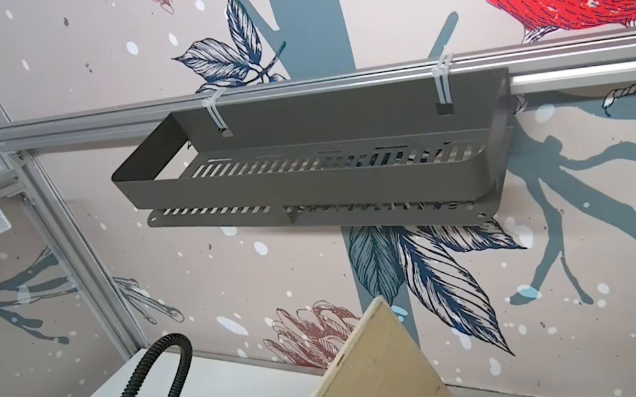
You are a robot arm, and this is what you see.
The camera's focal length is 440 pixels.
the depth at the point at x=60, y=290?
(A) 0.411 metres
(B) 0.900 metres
B
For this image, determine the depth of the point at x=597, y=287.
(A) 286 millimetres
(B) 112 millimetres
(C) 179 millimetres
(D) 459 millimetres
D
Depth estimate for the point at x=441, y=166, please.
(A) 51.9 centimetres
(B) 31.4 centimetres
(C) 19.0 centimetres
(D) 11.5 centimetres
B
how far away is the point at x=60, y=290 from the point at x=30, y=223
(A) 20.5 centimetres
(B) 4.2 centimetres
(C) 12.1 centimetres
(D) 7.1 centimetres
C
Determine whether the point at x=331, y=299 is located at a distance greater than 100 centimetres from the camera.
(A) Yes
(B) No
B
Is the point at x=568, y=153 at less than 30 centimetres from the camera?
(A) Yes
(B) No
B
